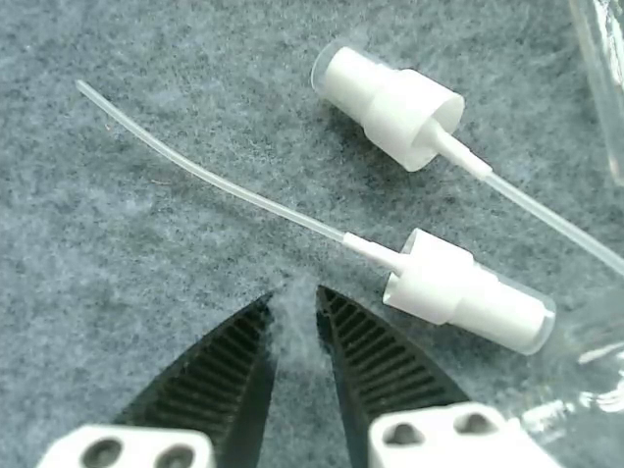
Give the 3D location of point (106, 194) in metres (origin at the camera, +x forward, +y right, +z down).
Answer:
(0.145, -0.067, -0.013)

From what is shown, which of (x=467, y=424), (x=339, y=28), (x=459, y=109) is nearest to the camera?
(x=467, y=424)

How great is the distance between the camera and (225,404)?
0.085 metres

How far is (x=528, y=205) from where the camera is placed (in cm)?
13.6

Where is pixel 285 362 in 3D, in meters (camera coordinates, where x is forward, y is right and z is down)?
(0.137, -0.008, 0.040)

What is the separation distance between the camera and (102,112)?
5.80 inches

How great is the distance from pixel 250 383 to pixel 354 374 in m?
0.022

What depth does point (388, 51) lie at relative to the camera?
14.3 centimetres

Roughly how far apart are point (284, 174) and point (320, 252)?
0.028 metres

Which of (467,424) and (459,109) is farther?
(459,109)

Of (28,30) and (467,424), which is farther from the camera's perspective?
(28,30)

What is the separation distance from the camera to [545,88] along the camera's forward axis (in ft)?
0.457

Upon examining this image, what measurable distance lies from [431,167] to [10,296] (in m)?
0.141

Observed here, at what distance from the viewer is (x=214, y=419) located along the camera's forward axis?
81 millimetres

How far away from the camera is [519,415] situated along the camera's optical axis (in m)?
0.131

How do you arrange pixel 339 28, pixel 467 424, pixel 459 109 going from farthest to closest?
pixel 339 28, pixel 459 109, pixel 467 424

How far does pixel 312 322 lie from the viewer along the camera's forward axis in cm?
13.7

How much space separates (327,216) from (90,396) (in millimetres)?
93

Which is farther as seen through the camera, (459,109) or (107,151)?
(107,151)

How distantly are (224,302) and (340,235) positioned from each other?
0.042m

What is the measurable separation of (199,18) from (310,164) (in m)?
0.062

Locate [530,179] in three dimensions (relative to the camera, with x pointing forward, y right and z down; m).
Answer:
(0.137, 0.067, -0.017)

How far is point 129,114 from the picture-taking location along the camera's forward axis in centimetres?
14.7
